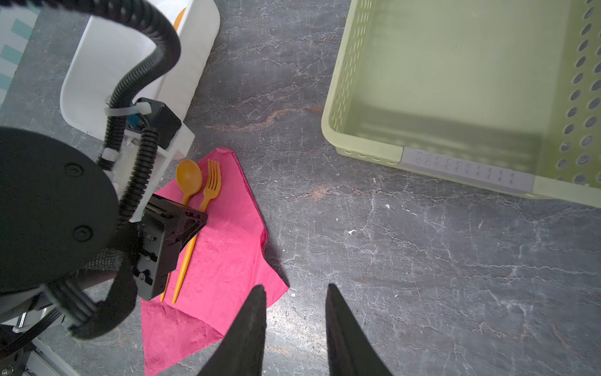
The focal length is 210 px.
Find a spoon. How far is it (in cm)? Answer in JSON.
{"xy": [188, 174], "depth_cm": 27.5}
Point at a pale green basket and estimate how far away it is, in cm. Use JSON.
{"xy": [464, 96], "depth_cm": 22.5}
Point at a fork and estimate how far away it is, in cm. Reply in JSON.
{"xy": [211, 190], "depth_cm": 27.7}
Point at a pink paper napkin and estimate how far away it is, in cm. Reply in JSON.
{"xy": [182, 326], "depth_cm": 25.5}
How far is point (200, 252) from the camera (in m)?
0.272
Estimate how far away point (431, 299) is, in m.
0.209
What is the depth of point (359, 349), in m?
0.060
